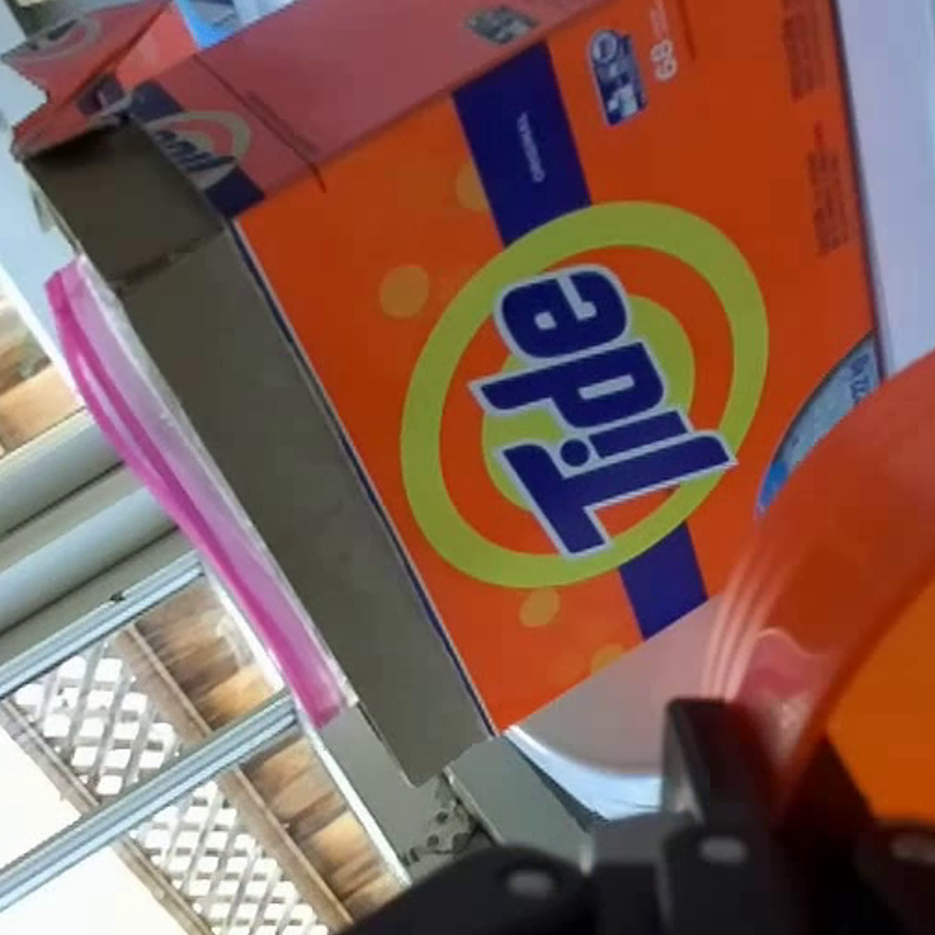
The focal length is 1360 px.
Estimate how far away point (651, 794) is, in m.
0.586
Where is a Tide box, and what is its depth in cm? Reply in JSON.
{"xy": [460, 218], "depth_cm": 37.8}
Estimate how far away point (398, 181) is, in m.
0.363
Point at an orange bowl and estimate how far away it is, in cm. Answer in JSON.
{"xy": [930, 673], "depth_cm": 20.4}
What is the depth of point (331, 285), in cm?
37.1
